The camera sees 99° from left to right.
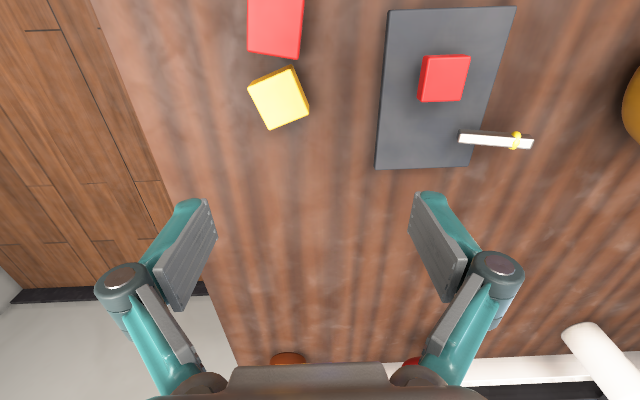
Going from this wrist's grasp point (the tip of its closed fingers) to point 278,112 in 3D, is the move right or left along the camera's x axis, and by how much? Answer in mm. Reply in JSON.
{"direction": "left", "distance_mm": 32}

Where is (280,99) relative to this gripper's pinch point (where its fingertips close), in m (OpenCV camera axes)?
(-0.029, -0.091, 0.095)

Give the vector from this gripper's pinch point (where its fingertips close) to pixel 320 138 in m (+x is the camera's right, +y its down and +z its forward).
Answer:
(0.004, -0.069, 0.143)

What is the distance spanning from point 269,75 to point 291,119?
39mm

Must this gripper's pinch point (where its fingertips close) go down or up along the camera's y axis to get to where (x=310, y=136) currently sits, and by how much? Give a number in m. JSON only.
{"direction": "up", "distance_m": 0.071}

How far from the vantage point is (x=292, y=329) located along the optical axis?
47.2 centimetres

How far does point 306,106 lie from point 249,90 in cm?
4.8

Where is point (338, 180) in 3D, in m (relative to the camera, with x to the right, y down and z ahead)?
(0.021, -0.022, 0.308)

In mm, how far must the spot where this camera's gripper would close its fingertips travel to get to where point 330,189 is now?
180

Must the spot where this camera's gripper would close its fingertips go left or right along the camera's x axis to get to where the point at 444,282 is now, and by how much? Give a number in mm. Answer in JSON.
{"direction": "right", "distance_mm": 50}

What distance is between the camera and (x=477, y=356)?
0.546 meters

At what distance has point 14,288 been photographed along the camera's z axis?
170.3 centimetres

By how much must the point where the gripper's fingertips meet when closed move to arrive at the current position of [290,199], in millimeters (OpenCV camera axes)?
(-30, -8, 184)

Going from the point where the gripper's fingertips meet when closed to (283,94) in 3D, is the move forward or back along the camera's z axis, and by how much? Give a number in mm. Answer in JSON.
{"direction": "forward", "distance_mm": 93}

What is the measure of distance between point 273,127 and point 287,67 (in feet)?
0.165

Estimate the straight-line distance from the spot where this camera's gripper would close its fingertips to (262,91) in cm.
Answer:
13.9

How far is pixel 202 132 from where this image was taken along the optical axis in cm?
27.2

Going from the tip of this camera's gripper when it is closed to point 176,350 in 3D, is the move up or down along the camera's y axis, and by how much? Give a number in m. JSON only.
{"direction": "down", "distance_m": 0.031}

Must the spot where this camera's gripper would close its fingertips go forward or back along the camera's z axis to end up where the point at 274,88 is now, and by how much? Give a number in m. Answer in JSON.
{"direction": "forward", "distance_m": 0.090}

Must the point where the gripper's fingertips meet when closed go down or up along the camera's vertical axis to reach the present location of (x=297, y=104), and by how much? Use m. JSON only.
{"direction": "up", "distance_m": 0.088}
